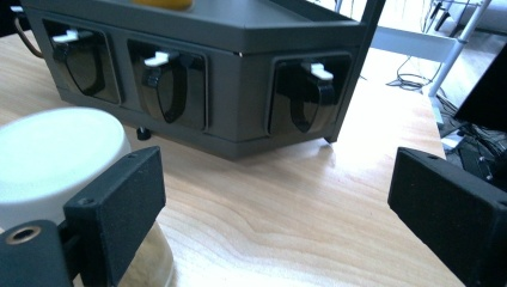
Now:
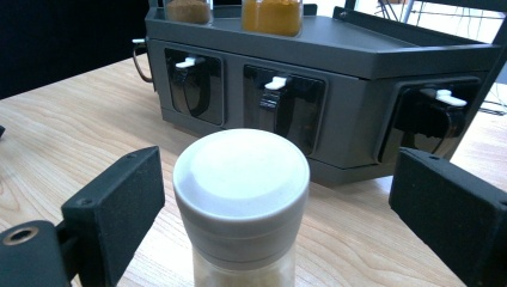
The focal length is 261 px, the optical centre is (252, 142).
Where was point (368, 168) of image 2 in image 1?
[261, 140]
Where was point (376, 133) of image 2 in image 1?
[262, 107]
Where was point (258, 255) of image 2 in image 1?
hidden
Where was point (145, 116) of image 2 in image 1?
[44, 96]
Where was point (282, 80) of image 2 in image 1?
[165, 56]
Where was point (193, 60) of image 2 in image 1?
[75, 33]
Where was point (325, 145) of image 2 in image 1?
[217, 120]
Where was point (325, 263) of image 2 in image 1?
[215, 232]
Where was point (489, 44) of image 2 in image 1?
[357, 22]
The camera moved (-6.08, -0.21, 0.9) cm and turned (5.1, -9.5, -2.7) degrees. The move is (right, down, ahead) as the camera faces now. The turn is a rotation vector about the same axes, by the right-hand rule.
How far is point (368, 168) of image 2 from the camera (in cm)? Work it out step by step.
Match in image 1: (261, 140)
Lens distortion: small
Without the rotation = (261, 140) rotated by (-5.1, 9.5, 2.7) degrees = (305, 165)
Parallax in x = 305 - 368 = -63 px
Pixels from centre = 305 - 252 = 53 px
Depth = (focal length × move right - pixels from centre × move ahead) / parallax = (261 × (-6.08) - 53 × 0.9) / (-63) = (-1586.88 - 47.7) / (-63) = -1634.58 / (-63) = 25.9 cm
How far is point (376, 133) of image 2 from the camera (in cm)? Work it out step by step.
Match in image 1: (262, 107)
Lens distortion: small
Without the rotation = (262, 107) rotated by (-5.1, 9.5, 2.7) degrees = (307, 132)
Parallax in x = 307 - 376 = -69 px
Pixels from centre = 307 - 252 = 55 px
Depth = (focal length × move right - pixels from centre × move ahead) / parallax = (261 × (-6.08) - 55 × 0.9) / (-69) = (-1586.88 - 49.5) / (-69) = -1636.38 / (-69) = 23.7 cm
